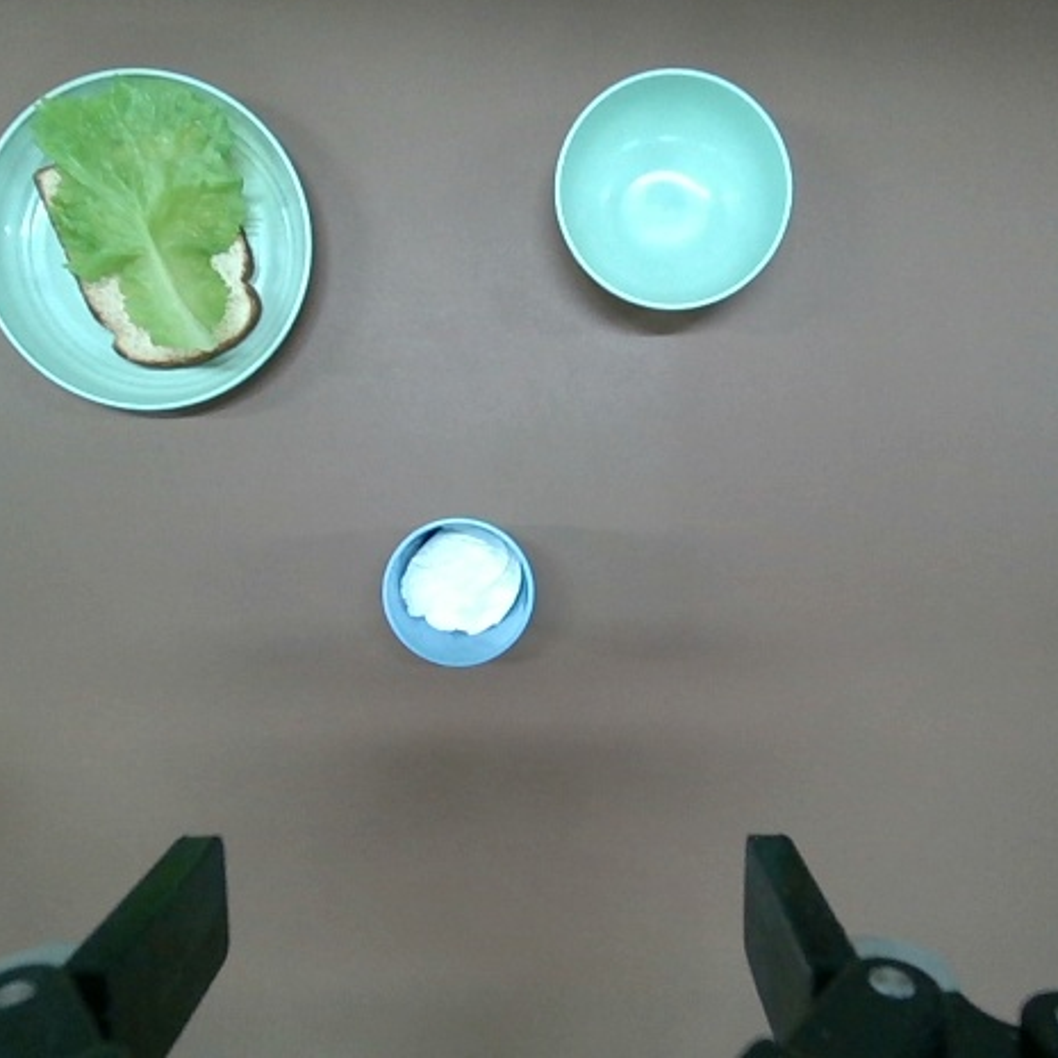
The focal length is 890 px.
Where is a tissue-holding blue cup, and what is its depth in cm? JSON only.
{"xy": [453, 649], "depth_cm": 54.0}
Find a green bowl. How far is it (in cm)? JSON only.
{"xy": [676, 183], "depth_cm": 53.5}
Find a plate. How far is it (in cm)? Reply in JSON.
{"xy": [32, 296], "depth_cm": 53.2}
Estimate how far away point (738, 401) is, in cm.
55.9
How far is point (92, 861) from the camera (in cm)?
57.4
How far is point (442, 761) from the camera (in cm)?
57.4
